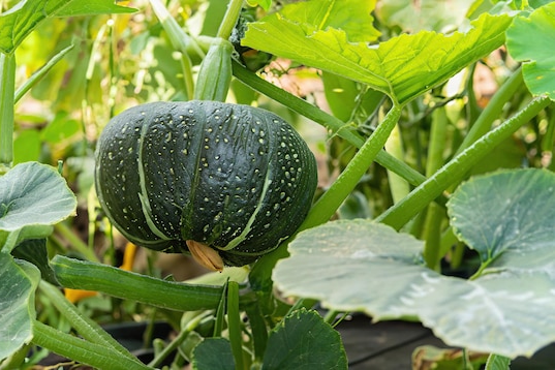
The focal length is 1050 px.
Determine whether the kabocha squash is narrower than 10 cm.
no
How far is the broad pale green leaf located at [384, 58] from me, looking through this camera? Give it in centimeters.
73.3 cm
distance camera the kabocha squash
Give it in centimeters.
79.7 cm
